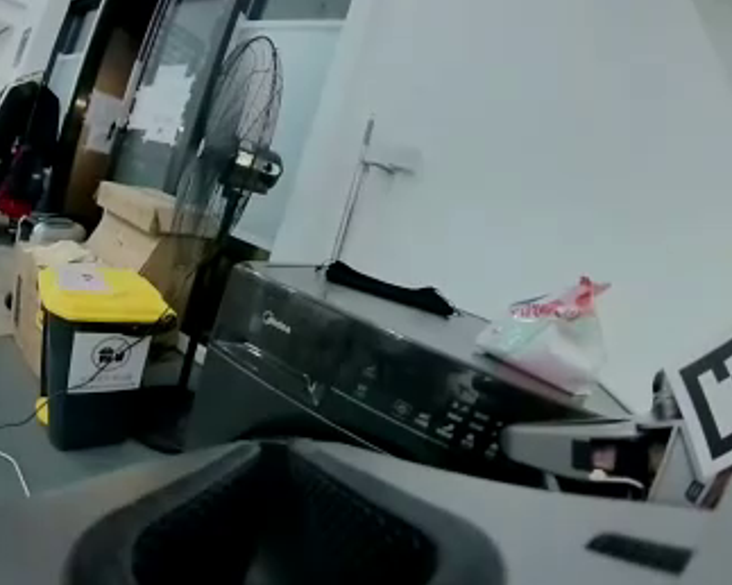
1. What depth would a depth sensor at the camera report for the point at x=89, y=275? In centimeters, please. Use a full sentence.
Seen from the camera, the point at x=89, y=275 lies at a depth of 84.5 cm.
2. Which is the far one, the point at x=78, y=48 or the machine located at x=368, y=359? Use a full sentence.
In terms of distance to the camera, between the point at x=78, y=48 and the machine located at x=368, y=359 the larger belongs to the point at x=78, y=48.
3. I want to know how far the point at x=343, y=386 is from the camera. In centimeters, please. Use a full sentence.
Looking through the camera, the point at x=343, y=386 is about 41.2 cm away.
